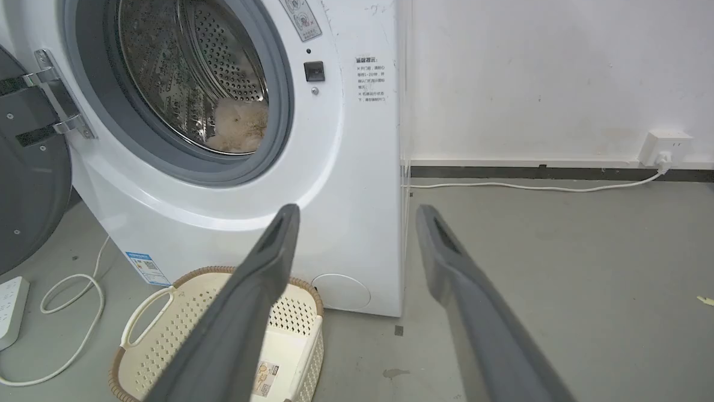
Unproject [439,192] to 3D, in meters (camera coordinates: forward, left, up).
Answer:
(0.947, -0.258, 0.029)

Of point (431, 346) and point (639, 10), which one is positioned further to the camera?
point (639, 10)

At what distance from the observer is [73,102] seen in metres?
0.462

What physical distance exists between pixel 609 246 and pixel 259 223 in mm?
790

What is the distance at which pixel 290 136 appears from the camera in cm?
42.3

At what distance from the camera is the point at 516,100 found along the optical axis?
2.634 feet

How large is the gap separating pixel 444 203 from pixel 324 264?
50.1cm

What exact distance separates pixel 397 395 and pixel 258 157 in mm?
466

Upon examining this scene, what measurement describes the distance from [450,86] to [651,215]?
61.7 cm

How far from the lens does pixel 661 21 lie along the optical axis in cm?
65.9

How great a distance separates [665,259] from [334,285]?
74.2 centimetres

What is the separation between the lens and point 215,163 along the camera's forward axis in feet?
1.742

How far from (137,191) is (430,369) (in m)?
0.636

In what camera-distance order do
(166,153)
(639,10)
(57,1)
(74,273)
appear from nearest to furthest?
(57,1)
(166,153)
(639,10)
(74,273)

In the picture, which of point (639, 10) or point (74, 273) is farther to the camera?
point (74, 273)

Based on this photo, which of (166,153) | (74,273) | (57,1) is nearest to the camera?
(57,1)

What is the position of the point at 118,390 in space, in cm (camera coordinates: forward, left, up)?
(37.7, 33.2, -26.4)

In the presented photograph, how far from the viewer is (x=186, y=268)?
24.72 inches

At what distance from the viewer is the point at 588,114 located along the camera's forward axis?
0.783 meters

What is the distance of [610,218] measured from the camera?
0.760 meters

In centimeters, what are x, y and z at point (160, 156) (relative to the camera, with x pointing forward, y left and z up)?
(50.3, 33.7, 7.7)

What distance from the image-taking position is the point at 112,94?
475 millimetres

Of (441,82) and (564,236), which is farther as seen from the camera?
(441,82)
